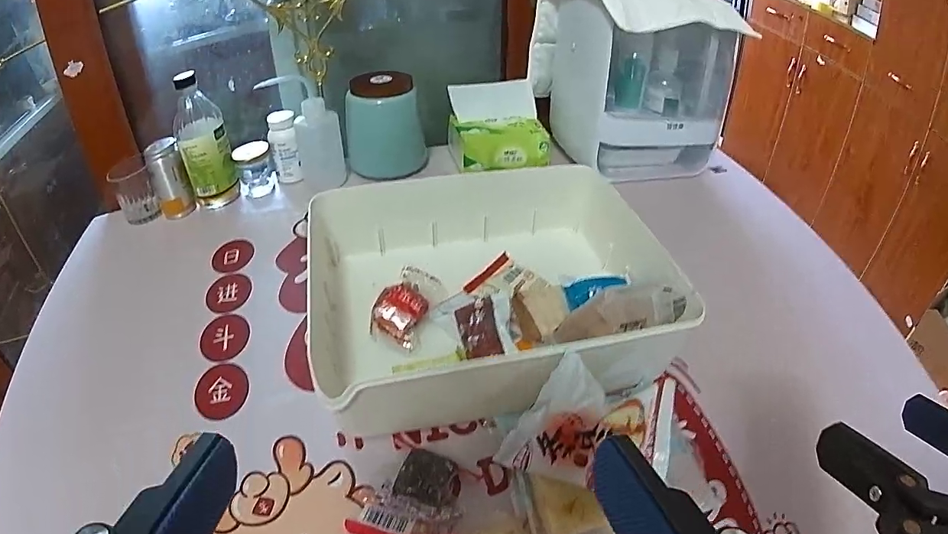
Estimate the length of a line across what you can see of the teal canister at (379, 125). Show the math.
Actual span ≈ 9.8 cm
Opposite edges: (346, 130), (419, 121)
Span in the image = √((419 − 346)² + (130 − 121)²) = 74 px
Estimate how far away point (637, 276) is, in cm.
42.2
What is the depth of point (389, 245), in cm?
51.9
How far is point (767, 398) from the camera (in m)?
0.355
